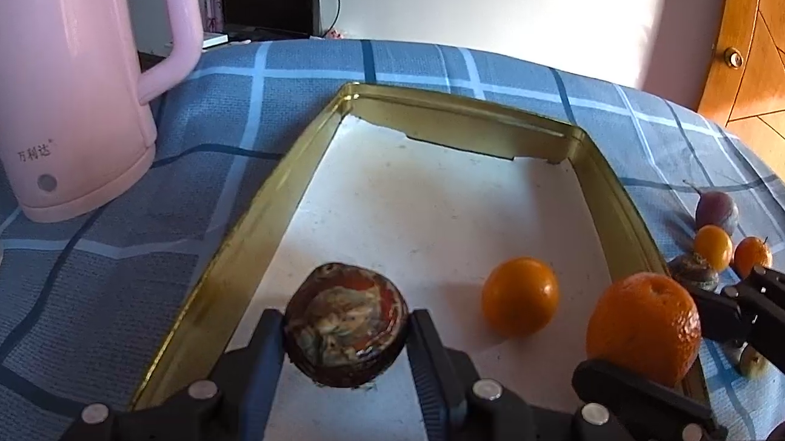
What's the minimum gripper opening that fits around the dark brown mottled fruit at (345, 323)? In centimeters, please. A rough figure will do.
4 cm
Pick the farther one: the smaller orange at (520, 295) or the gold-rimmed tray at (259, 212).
the gold-rimmed tray
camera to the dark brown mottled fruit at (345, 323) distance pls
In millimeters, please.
104 mm
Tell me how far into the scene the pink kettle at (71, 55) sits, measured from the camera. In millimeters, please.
170 mm
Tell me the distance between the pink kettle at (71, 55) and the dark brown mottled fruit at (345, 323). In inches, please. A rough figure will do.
9 in
